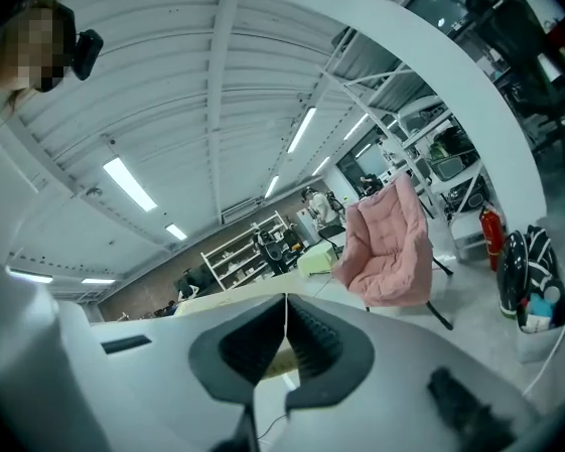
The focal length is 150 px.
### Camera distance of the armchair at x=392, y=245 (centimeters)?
That's 100.2 centimeters.

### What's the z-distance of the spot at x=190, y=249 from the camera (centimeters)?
About 489.5 centimeters.

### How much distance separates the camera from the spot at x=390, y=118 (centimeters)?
387.0 centimeters, roughly.

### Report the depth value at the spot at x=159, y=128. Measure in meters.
Estimated at 1.447 meters.

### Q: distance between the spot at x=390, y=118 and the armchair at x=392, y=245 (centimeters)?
Roughly 560.1 centimeters.

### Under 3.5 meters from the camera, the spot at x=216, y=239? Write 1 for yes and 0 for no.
0

